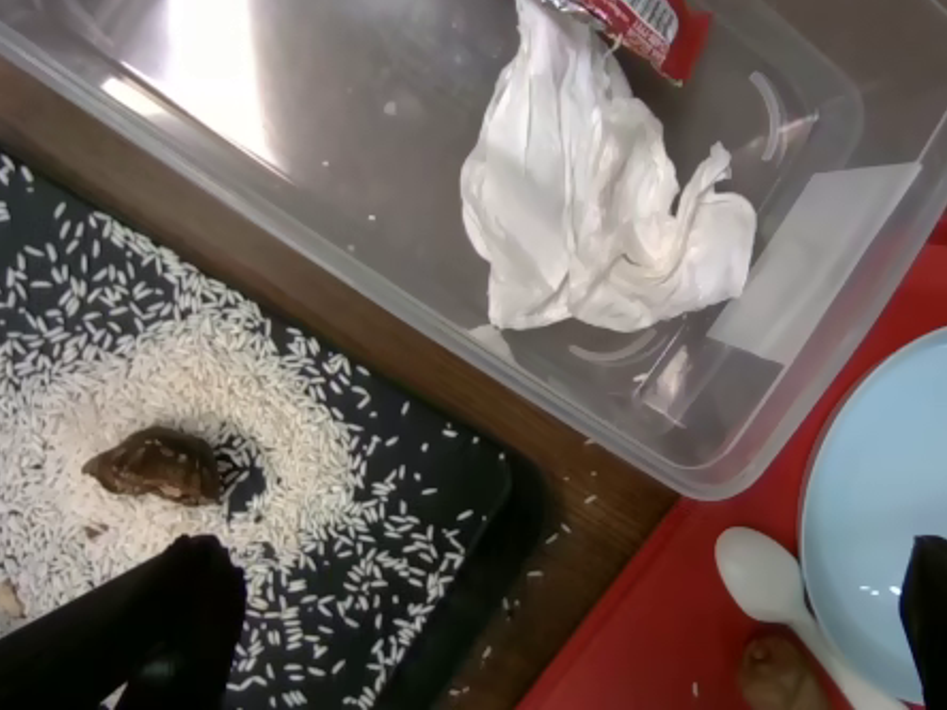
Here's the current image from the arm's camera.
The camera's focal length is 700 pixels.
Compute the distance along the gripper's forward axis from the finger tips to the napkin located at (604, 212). roughly 19.4 centimeters
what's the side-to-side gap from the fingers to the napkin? right 1.3 centimeters
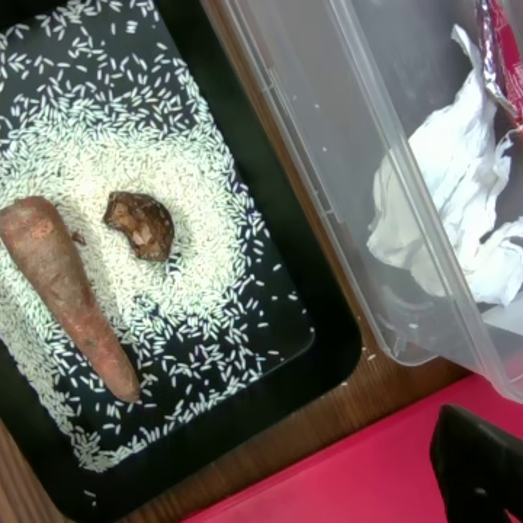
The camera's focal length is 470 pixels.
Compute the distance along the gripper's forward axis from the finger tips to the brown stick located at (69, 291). roughly 14.0 centimeters
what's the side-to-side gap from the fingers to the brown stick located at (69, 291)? left 7.0 centimeters
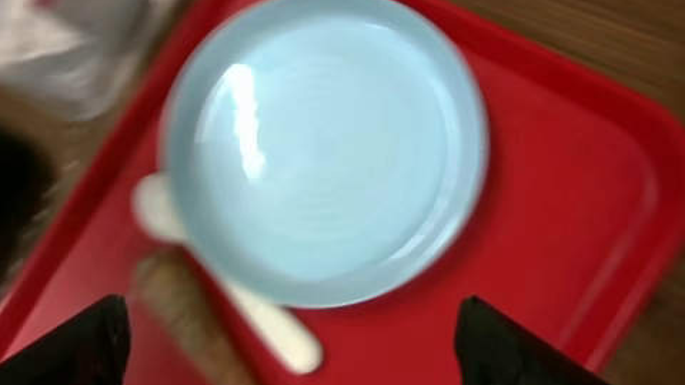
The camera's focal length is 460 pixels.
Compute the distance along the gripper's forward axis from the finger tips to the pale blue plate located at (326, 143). roughly 18.6 centimeters
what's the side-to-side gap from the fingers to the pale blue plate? right 1.9 centimeters
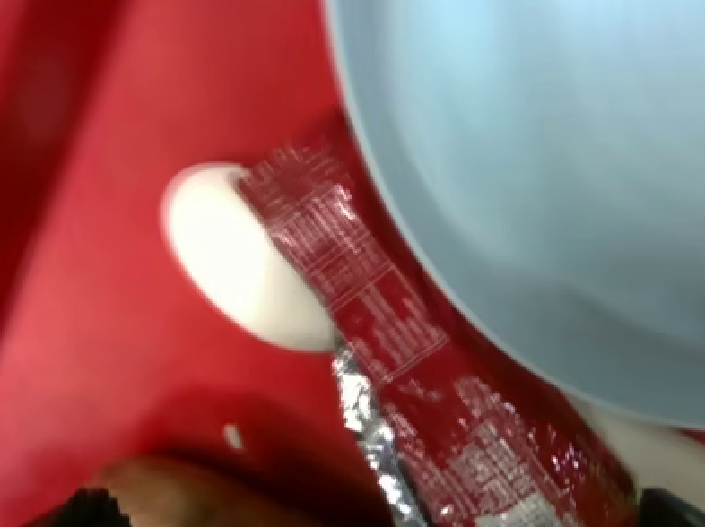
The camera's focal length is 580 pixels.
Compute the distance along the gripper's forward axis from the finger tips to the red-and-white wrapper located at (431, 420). roughly 2.9 centimeters
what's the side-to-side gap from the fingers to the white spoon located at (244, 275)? left 2.7 centimeters
